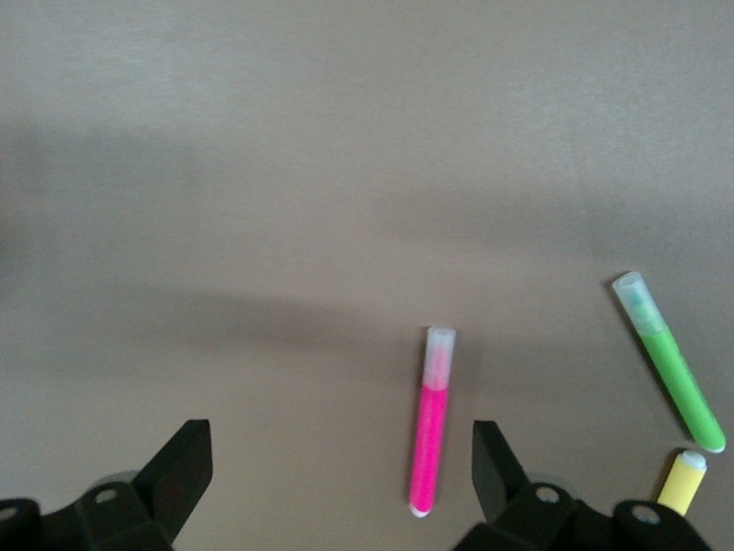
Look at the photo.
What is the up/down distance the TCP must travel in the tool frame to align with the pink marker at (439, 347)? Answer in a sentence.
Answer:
In the tool frame, the pink marker's up/down displacement from the approach line is 14 millimetres up.
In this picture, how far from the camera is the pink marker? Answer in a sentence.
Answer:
Looking through the camera, the pink marker is about 264 millimetres away.
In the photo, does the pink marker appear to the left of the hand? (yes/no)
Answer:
no
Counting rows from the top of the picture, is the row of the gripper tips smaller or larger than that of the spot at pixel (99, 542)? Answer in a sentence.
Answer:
The row number is smaller for the gripper tips.
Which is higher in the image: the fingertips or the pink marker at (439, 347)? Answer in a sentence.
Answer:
The pink marker at (439, 347) is higher in the image.
